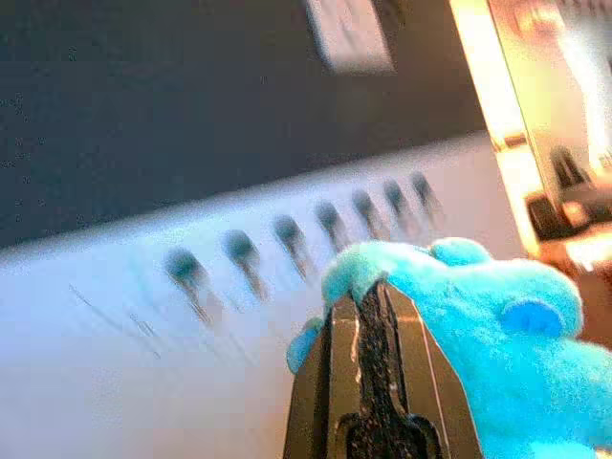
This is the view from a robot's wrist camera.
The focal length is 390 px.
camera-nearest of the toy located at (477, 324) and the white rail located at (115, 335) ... The toy.
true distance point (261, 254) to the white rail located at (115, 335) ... 10.4 cm.
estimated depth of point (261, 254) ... 27.7 cm.
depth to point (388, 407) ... 7.1 cm.
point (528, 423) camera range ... 10.3 cm.
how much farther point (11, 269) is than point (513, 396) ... 9.7 cm.
